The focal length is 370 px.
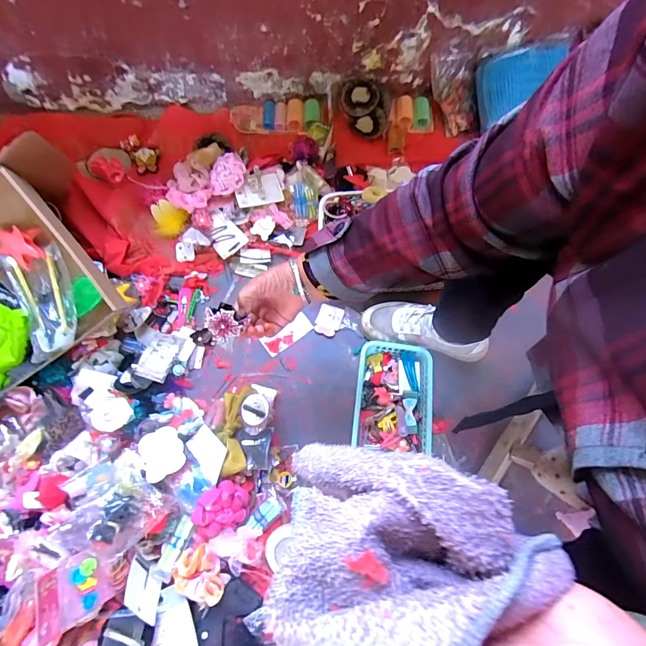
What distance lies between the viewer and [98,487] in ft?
1.759

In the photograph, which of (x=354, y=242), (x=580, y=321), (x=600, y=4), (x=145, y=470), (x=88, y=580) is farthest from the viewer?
(x=600, y=4)

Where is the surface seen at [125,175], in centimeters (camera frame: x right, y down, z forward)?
(-45.4, -33.8, 84.1)

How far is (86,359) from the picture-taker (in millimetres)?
651

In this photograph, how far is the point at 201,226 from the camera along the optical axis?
30.93 inches

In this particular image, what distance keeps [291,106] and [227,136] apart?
18.7 centimetres

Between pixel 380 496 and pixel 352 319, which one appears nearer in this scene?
pixel 380 496

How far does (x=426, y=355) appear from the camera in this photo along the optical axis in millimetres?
676

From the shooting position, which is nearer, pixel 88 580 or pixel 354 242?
pixel 354 242

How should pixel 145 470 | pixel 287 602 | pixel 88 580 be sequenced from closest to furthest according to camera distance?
pixel 287 602
pixel 88 580
pixel 145 470

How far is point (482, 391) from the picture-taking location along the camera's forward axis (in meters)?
0.705

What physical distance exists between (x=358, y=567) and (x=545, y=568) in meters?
0.076

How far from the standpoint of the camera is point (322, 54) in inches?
34.35

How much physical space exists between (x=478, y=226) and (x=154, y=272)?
660 mm

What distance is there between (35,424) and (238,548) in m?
0.408

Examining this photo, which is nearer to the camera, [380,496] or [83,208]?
[380,496]

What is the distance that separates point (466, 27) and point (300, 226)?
1.985 feet

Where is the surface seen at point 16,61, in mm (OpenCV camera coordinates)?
(-689, -589, 824)

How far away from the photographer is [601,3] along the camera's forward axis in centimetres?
82.1

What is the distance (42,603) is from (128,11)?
40.67 inches

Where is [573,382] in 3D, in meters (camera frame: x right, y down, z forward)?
(0.157, 0.037, 0.229)

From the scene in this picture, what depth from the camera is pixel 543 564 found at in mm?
146

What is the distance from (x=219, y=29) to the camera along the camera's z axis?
796mm
